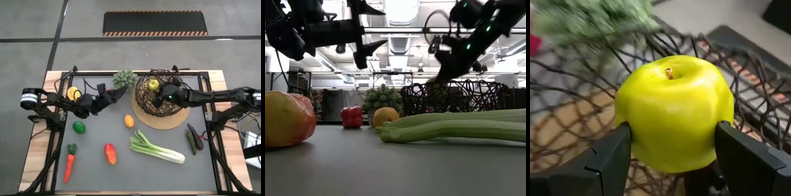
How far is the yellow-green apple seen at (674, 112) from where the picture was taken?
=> about 3.5 in
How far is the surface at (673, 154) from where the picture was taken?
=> about 3.8 in
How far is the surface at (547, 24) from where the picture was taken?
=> about 8.1 in
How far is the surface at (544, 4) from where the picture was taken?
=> about 8.2 in
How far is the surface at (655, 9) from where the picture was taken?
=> about 74.9 in
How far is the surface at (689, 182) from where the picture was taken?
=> about 8.1 in
